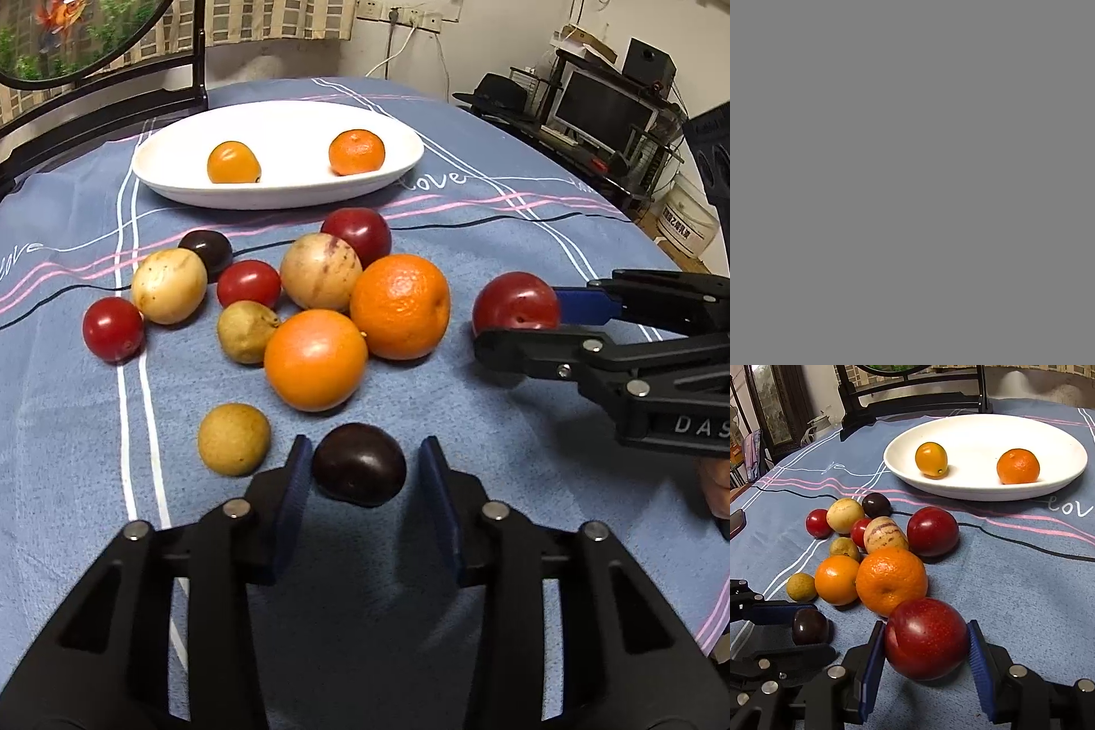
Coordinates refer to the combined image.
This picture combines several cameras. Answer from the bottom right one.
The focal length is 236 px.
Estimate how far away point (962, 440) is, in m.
0.324
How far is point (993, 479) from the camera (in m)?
0.239
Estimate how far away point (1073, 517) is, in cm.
18.4
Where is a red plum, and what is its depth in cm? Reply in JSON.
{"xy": [926, 638], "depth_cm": 9.9}
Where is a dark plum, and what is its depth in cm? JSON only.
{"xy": [810, 625], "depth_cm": 14.1}
